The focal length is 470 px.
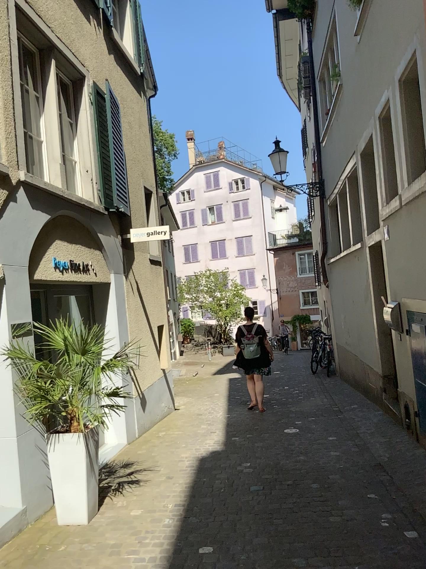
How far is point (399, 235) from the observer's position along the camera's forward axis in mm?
4660

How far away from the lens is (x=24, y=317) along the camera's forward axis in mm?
3930

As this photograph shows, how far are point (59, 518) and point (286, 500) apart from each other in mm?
1786

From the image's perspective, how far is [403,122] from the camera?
4293 mm

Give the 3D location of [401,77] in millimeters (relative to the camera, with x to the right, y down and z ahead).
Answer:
(1704, -1858, 4289)

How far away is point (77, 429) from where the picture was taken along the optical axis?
3.75 metres

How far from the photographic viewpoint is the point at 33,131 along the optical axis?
4375 mm

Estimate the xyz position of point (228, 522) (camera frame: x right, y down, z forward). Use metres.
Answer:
(0.11, 1.73, 3.41)

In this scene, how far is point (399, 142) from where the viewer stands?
4.44 meters

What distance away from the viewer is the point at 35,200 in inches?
168

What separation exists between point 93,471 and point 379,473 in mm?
2464

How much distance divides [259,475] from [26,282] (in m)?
2.70

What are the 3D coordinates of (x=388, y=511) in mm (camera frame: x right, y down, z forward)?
(1262, 1649, 3418)

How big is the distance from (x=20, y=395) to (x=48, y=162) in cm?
225

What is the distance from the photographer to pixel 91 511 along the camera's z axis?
3.68 m

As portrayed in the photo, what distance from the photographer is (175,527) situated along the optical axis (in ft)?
11.2
